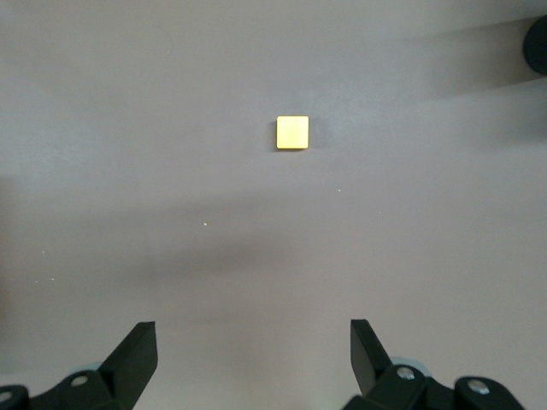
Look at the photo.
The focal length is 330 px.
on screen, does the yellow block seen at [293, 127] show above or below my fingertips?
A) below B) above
B
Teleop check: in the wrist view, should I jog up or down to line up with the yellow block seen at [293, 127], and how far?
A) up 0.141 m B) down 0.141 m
A
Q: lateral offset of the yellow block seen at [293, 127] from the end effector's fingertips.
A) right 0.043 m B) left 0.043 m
A
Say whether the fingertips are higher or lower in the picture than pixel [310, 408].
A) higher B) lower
A
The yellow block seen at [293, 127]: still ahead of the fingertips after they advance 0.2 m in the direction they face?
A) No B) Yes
B
